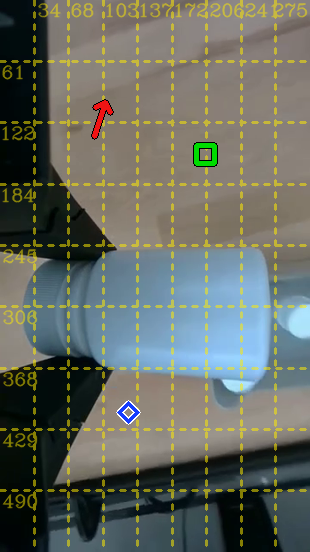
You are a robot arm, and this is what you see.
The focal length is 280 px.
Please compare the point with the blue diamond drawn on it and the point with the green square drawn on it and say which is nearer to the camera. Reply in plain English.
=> The point with the green square drawn on it is closer to the camera.
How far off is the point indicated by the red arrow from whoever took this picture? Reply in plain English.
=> Looks like 0.297 meters.
